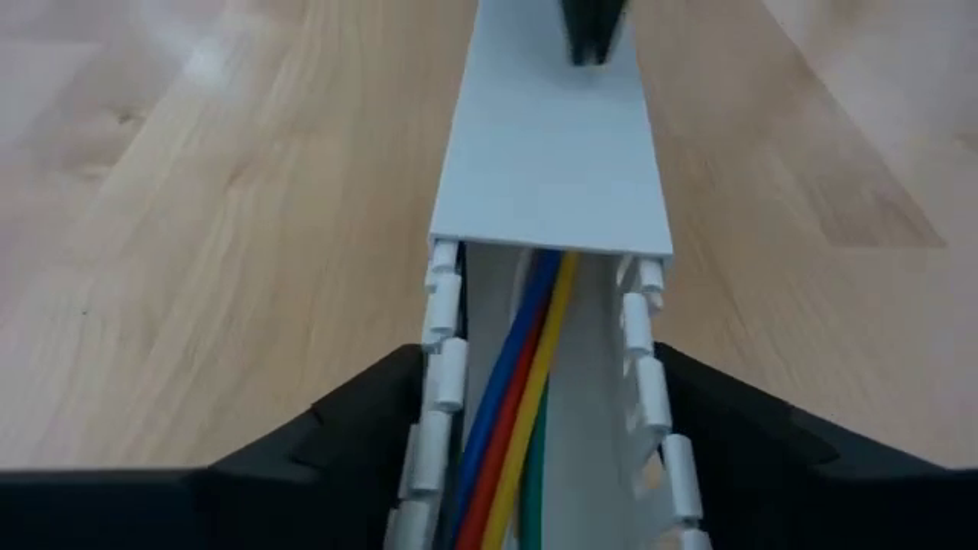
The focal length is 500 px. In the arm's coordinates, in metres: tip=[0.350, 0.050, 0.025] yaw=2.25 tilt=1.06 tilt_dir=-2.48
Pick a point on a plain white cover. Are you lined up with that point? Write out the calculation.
Plain white cover: pixel (552, 153)
Where the gripper would land if it went straight down: (538, 366)
Offset right in the picture ~ 0.003 m
Offset up in the picture ~ 0.041 m
Picture right, in the arm's axes = (cos(yaw), sin(yaw)) = (cos(2.25), sin(2.25)) = (-0.628, 0.778)
Picture up, in the arm's axes = (-sin(yaw), cos(yaw)) = (-0.778, -0.628)
Move = offset right * picture right + offset up * picture up = 0.003 * (-0.628, 0.778) + 0.041 * (-0.778, -0.628) = (-0.034, -0.023) m
New position = tip + move = (0.350, 0.050) + (-0.034, -0.023) = (0.316, 0.027) m
Length of the move = sqrt((-0.034)**2 + (-0.023)**2) = 0.041 m
Lined up (within 0.02 m)? 0.041 >= 0.02, so no
